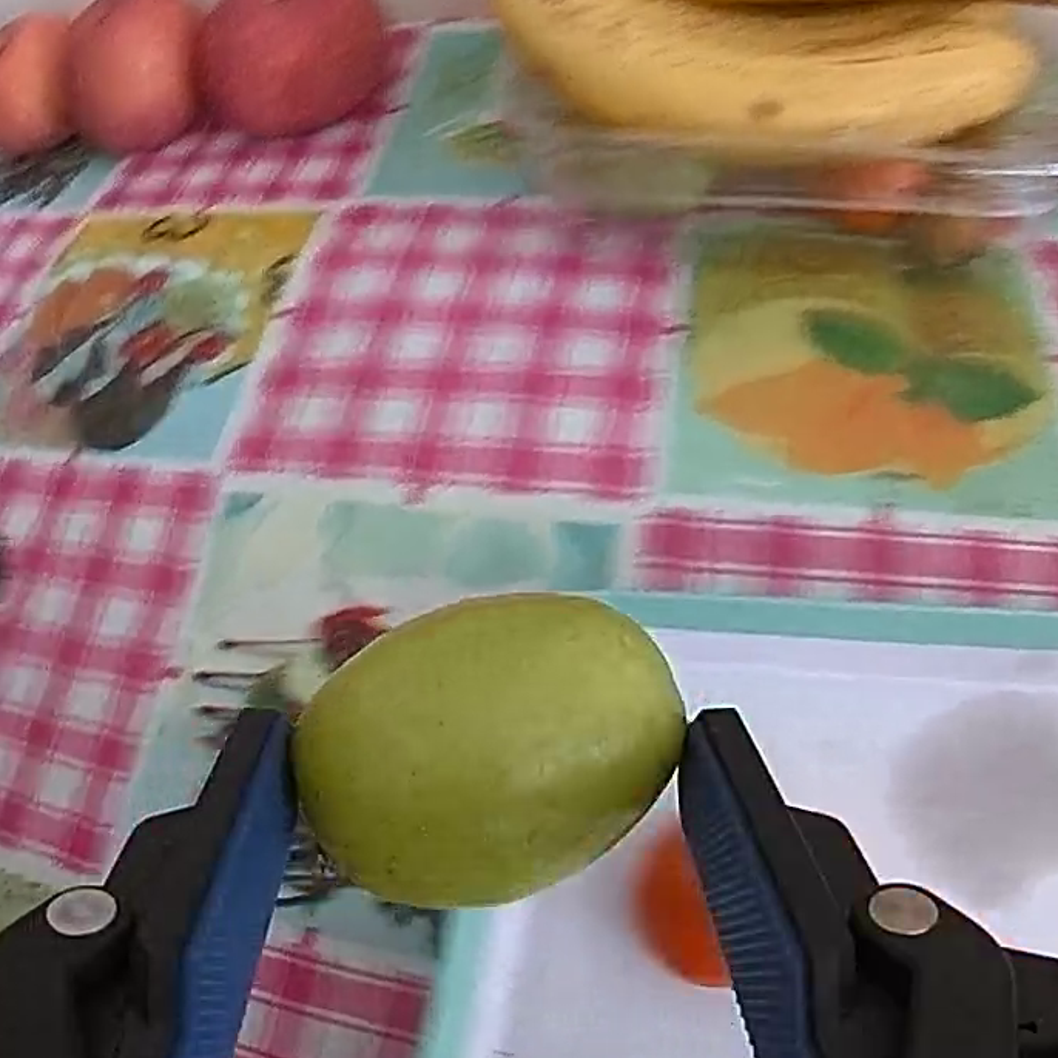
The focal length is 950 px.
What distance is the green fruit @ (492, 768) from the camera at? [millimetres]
104 millimetres.
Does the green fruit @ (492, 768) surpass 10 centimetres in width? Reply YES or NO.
NO.
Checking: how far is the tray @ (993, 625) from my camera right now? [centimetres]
Roughly 18.2 centimetres from the viewpoint.
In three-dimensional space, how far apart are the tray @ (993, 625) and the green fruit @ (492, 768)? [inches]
Just about 5.3 inches.
